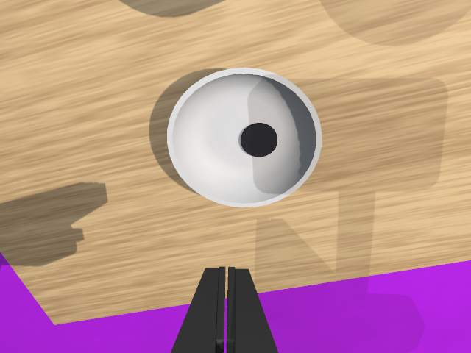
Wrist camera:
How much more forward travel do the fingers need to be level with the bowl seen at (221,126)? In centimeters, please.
10.7cm forward.
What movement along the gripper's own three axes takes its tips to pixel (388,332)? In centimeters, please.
To get to pixel (388,332): 12.4cm right, 16.5cm down and 10.8cm forward.
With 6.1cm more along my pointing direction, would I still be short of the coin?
Yes
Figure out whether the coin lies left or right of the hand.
right
